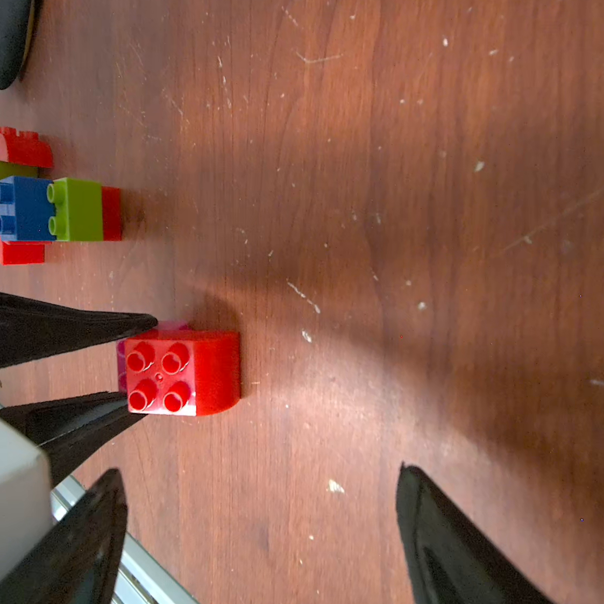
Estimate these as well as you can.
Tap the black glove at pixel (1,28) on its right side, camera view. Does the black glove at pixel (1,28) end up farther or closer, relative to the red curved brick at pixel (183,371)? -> farther
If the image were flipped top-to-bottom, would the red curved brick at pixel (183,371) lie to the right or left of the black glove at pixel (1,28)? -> right
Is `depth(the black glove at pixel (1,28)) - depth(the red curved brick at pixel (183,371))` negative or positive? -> positive
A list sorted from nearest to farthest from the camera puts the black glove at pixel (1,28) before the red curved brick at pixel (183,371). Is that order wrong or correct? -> wrong
